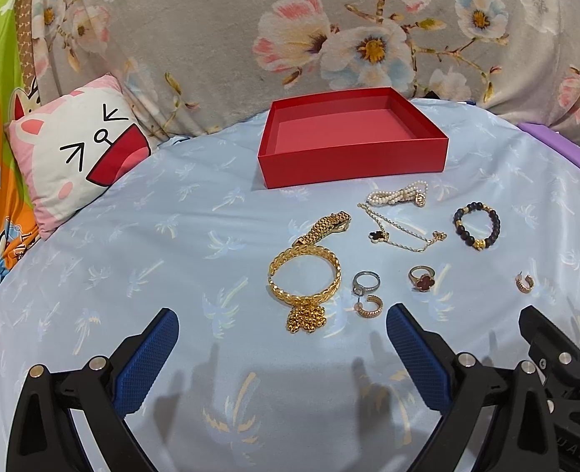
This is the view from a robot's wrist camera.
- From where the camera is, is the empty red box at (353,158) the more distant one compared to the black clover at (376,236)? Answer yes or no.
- yes
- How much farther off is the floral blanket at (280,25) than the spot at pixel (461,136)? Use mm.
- about 54 millimetres
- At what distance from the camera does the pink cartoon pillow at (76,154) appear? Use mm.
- about 386 millimetres
